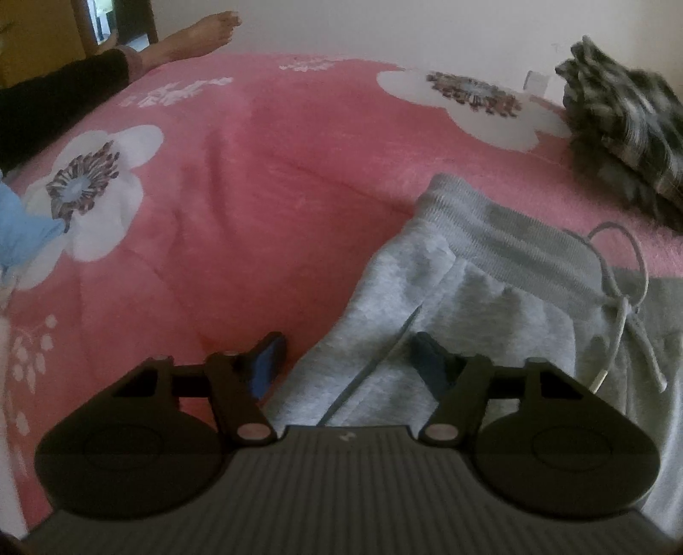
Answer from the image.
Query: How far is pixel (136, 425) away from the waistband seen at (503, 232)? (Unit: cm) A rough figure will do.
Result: 17 centimetres
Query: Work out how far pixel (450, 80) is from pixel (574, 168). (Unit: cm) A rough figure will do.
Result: 20 centimetres
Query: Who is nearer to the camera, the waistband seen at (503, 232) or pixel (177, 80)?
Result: the waistband seen at (503, 232)
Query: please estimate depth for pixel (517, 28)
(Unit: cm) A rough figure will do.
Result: 71 centimetres
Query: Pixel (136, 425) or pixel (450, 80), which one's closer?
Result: pixel (136, 425)
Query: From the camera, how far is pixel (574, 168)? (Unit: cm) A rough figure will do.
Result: 24 centimetres
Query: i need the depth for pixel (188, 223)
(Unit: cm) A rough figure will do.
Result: 20 centimetres
